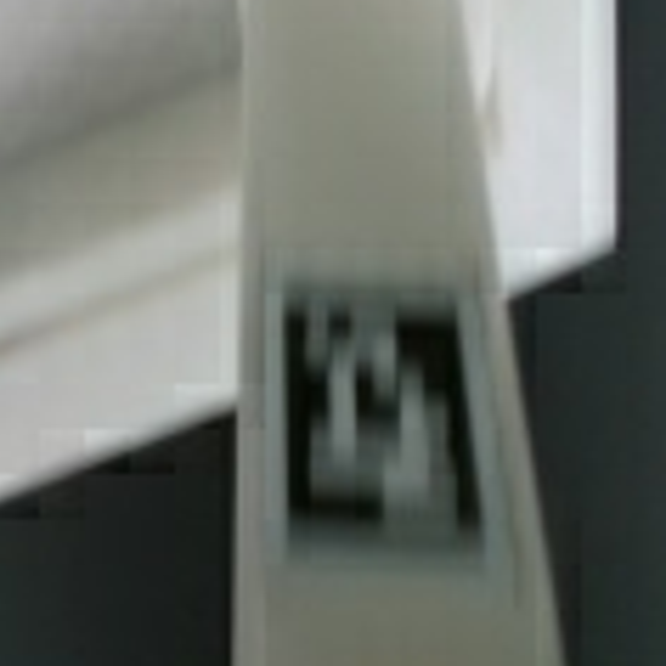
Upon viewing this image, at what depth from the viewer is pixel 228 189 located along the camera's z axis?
0.167 meters

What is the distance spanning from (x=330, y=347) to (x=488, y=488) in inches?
0.78

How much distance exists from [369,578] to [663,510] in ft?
0.600

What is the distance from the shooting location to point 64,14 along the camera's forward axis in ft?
0.579

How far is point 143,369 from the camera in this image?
0.178 meters

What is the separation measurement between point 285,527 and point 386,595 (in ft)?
0.036

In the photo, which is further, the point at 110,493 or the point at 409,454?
the point at 110,493

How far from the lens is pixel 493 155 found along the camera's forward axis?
166 millimetres

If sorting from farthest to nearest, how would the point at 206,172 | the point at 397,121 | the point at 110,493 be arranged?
the point at 110,493, the point at 206,172, the point at 397,121

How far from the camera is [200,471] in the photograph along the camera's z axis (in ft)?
0.754

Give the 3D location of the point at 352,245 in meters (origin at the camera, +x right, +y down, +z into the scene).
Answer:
(0.002, -0.006, 0.109)

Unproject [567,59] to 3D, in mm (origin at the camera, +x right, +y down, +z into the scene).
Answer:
(41, -27, 160)

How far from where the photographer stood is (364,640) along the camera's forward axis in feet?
0.287

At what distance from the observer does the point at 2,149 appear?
0.610 feet

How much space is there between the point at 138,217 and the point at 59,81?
29mm

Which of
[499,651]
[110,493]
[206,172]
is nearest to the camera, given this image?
[499,651]

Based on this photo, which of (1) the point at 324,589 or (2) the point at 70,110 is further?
(2) the point at 70,110

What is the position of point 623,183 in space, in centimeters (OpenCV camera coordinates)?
(6.6, -1.9, 20.9)

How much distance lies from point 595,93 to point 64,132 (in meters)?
0.107

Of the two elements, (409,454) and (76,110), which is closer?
(409,454)

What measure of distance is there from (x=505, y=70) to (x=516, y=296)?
6.4 cm

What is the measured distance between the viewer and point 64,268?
169mm

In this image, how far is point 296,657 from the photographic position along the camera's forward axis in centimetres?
8.7
